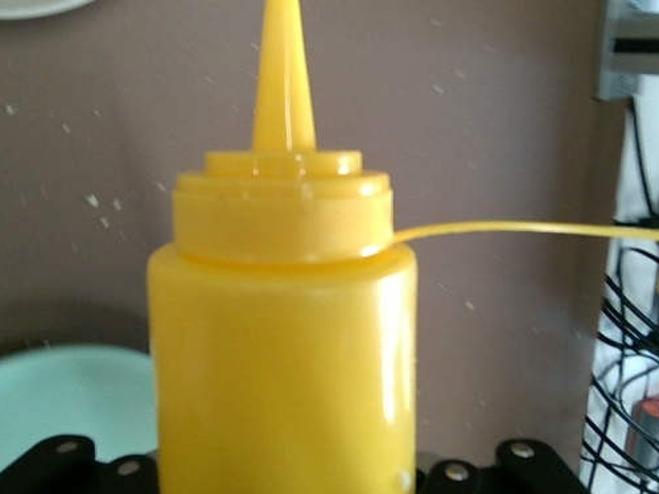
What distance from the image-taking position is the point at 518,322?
0.450 metres

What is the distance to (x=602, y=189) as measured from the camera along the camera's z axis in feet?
1.407

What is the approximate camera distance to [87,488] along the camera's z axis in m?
0.105

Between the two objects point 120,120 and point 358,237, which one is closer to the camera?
point 358,237

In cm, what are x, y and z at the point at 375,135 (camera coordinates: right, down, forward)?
(3.1, -7.4, 33.9)

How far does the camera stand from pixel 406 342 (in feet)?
0.316

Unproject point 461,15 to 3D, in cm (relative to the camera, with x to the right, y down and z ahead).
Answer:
(8.7, -15.2, 32.9)

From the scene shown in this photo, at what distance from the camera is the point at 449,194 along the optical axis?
0.376 m

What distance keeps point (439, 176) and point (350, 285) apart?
30.2 centimetres

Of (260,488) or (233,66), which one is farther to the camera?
(233,66)

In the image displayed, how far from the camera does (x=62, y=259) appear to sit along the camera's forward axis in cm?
29.8

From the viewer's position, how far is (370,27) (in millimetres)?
311

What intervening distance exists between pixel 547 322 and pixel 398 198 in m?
0.209

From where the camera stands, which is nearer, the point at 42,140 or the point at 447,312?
the point at 42,140

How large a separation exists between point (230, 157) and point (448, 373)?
0.395m

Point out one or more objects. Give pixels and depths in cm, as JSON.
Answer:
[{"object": "yellow squeeze bottle", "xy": [281, 353], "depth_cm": 7.9}]

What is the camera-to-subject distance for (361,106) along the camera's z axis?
328 millimetres

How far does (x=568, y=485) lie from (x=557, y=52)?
352 millimetres
